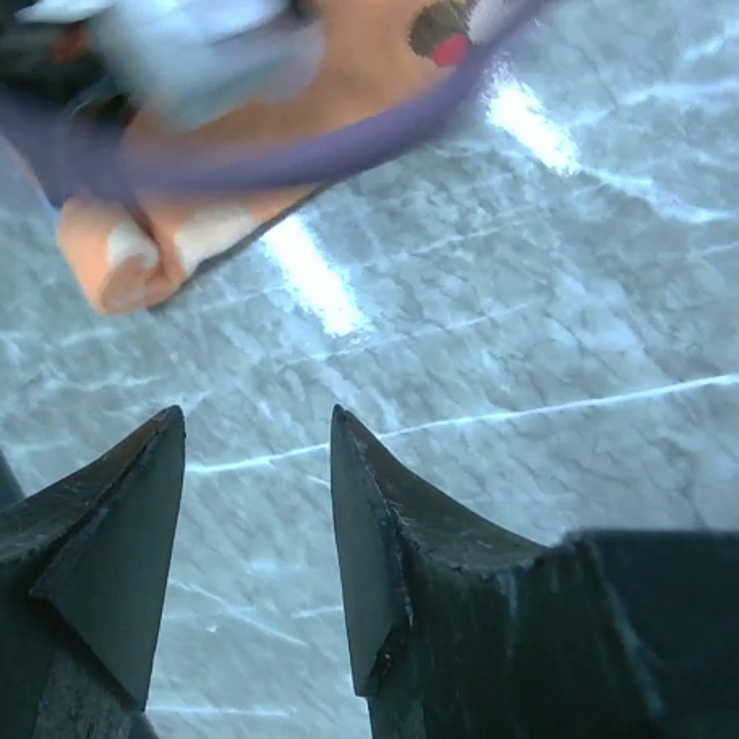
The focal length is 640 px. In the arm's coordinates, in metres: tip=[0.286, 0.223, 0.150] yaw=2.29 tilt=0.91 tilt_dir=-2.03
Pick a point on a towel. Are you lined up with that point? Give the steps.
Towel: pixel (399, 26)
Going straight down, the gripper lands at: (411, 371)
Gap right in the image ≈ -0.002 m
Gap up in the image ≈ 0.142 m
Image right, in the arm's axes = (cos(yaw), sin(yaw)) = (cos(2.29), sin(2.29)) = (-0.659, 0.752)
Image up, in the arm's axes = (-sin(yaw), cos(yaw)) = (-0.752, -0.659)
Move = gap right × image right + gap up × image up = -0.002 × (-0.659, 0.752) + 0.142 × (-0.752, -0.659) = (-0.105, -0.095) m
New position = tip + move = (0.286, 0.223) + (-0.105, -0.095) = (0.181, 0.128) m
Length of the move = √((-0.105)² + (-0.095)²) = 0.142 m
Lined up (within 0.02 m)? 0.142 ≥ 0.02, so no
